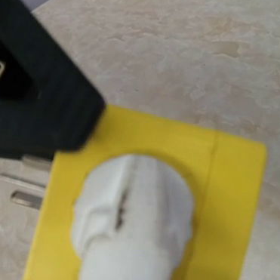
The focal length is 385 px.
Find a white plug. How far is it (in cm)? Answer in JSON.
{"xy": [131, 216], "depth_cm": 8.1}
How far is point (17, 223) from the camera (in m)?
0.35
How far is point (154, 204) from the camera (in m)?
0.08
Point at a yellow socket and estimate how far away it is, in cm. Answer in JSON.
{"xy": [229, 178], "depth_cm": 10.2}
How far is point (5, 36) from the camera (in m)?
0.09
